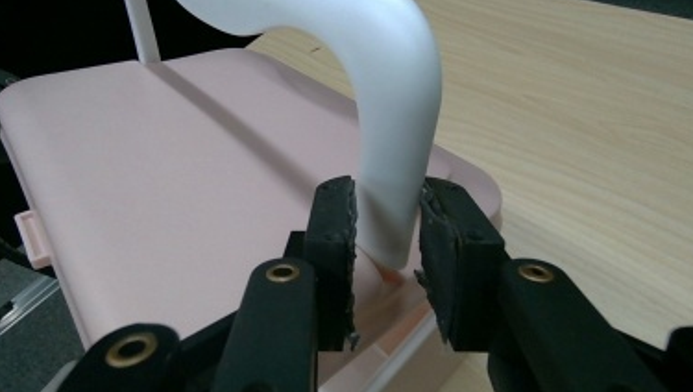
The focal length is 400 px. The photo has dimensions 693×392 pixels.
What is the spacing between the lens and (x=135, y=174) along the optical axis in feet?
0.543

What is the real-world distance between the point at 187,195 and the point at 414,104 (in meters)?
0.104

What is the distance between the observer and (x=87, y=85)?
0.696ft

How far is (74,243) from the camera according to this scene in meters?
0.129

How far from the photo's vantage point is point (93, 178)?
16.5cm

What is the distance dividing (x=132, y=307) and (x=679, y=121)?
417 mm

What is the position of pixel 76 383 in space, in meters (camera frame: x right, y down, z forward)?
(-0.035, 0.024, 0.053)

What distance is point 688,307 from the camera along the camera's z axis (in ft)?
0.834

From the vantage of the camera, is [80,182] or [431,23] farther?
[431,23]

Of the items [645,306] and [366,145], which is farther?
[645,306]

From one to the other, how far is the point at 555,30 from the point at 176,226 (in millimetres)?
458

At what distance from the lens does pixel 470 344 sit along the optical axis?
7.8 centimetres

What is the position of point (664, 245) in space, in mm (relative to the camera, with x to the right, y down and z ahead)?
(224, 35, 279)

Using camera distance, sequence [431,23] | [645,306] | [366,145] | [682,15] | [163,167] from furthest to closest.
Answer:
[682,15], [431,23], [645,306], [163,167], [366,145]

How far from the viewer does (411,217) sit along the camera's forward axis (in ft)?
0.332

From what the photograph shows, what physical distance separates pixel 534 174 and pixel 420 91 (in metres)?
0.298

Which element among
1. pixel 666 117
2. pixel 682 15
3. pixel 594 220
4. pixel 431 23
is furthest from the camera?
pixel 682 15

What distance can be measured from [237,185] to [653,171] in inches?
12.86

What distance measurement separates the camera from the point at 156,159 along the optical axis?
17.1 centimetres

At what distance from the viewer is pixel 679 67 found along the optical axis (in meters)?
0.363

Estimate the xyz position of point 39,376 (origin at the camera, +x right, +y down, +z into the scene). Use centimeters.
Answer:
(-78.7, 46.2, 104.9)

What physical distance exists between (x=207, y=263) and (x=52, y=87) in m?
0.169

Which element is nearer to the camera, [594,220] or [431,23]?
[594,220]
